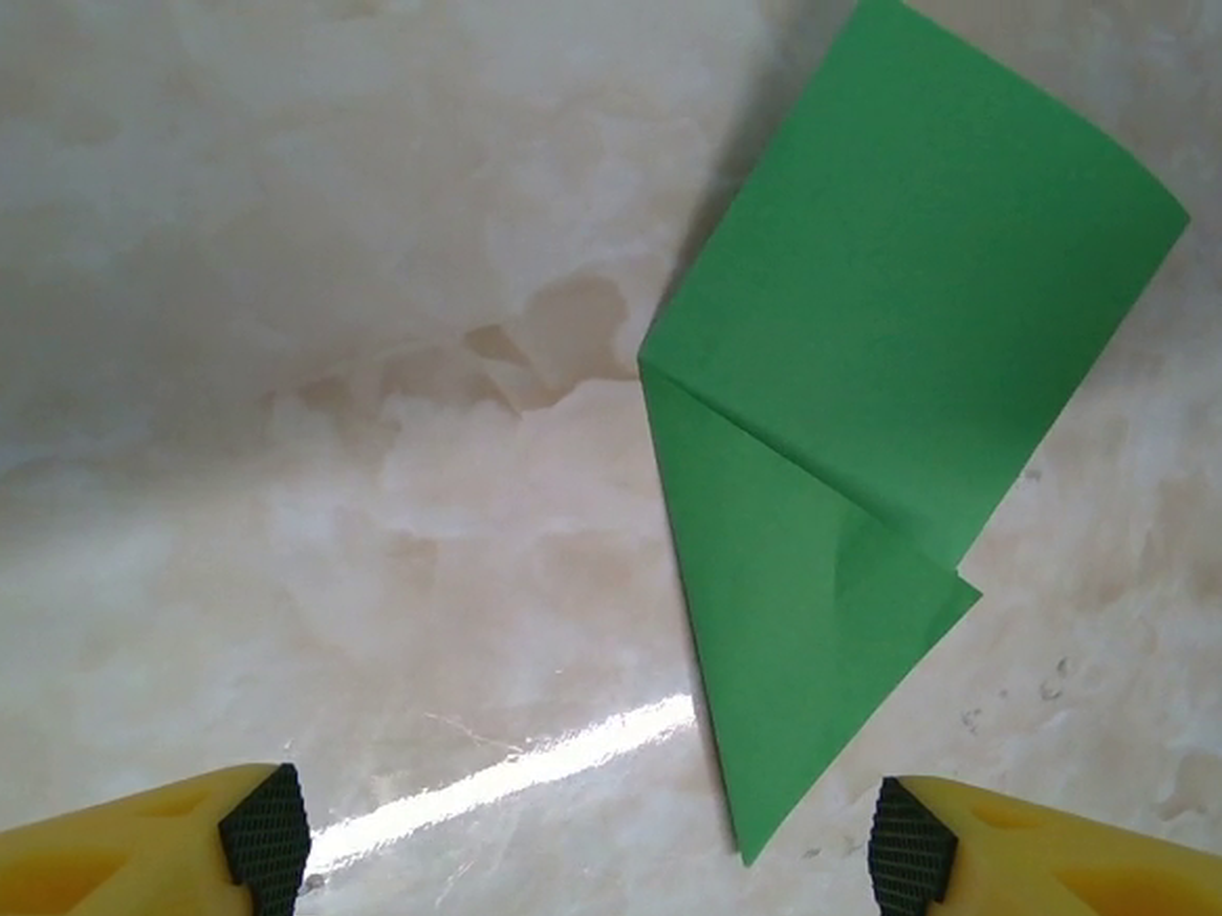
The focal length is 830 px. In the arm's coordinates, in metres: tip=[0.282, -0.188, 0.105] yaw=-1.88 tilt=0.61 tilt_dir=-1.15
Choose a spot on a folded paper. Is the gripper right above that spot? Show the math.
Folded paper: pixel (870, 418)
Going straight down, the gripper lands at: (389, 648)
Offset right in the image: about 0.112 m
Offset up in the image: about 0.051 m
Image right, in the arm's axes = (cos(yaw), sin(yaw)) = (cos(-1.88), sin(-1.88)) = (-0.304, -0.953)
Image up, in the arm's axes = (-sin(yaw), cos(yaw)) = (0.953, -0.304)
Move = offset right * image right + offset up * image up = 0.112 * (-0.304, -0.953) + 0.051 * (0.953, -0.304) = (0.015, -0.122) m
New position = tip + move = (0.282, -0.188) + (0.015, -0.122) = (0.297, -0.310) m
Length of the move = sqrt(0.015^2 + (-0.122)^2) = 0.123 m
Lined up (within 0.02 m)? 0.123 >= 0.02, so no
